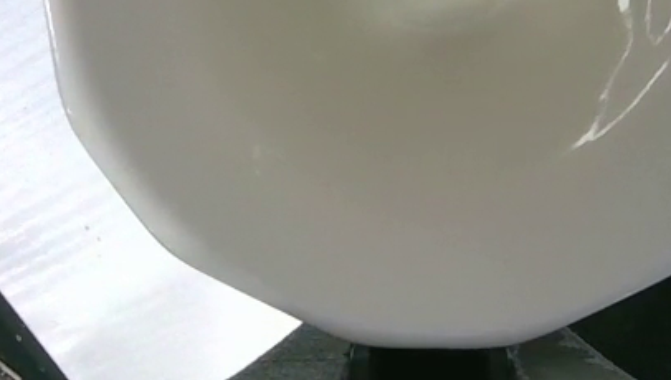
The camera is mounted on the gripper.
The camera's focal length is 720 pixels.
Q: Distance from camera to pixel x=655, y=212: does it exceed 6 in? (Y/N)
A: N
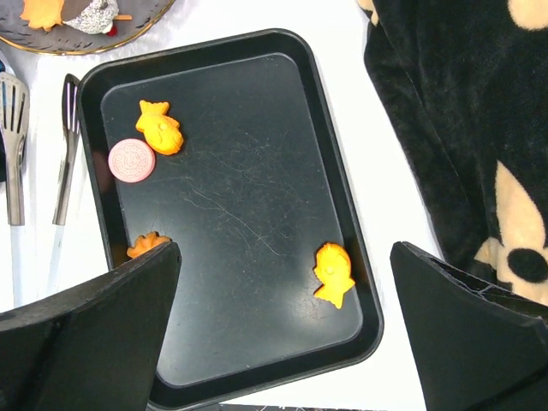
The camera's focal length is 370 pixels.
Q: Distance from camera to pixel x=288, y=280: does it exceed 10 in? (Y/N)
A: Y
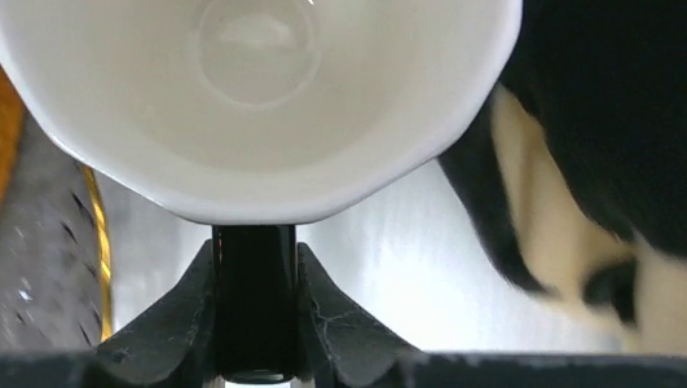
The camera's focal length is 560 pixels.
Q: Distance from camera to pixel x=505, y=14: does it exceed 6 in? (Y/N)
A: N
